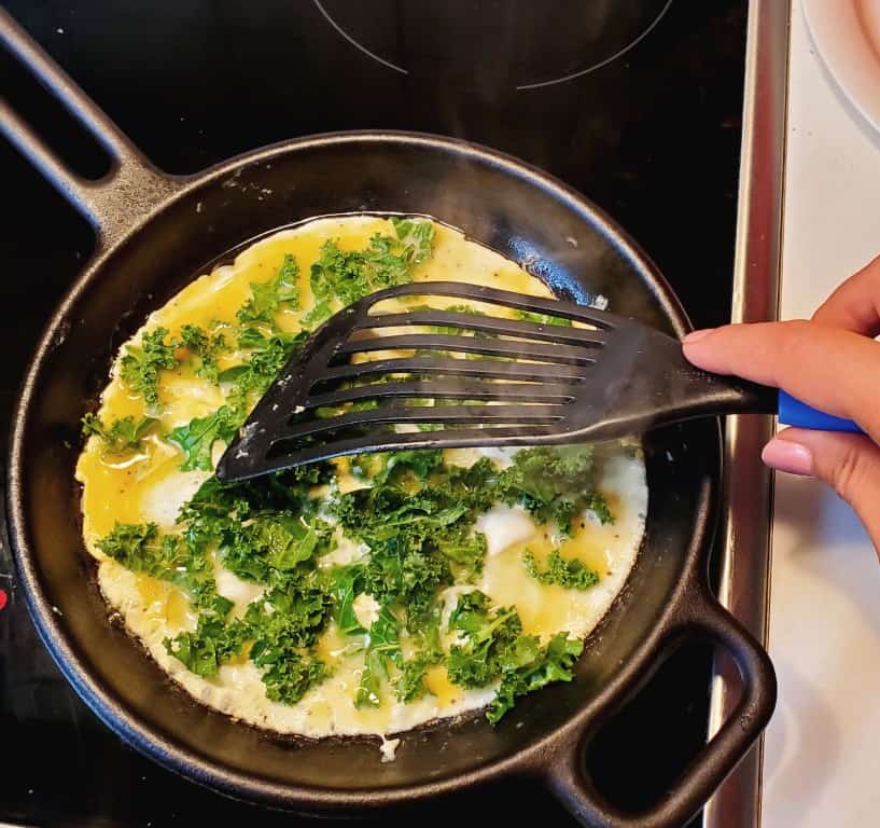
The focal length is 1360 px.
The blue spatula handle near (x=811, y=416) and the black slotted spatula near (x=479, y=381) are 4.5 inches apart.
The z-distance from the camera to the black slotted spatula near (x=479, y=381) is 18.7 inches.
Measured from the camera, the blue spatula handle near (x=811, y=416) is 16.8 inches away.
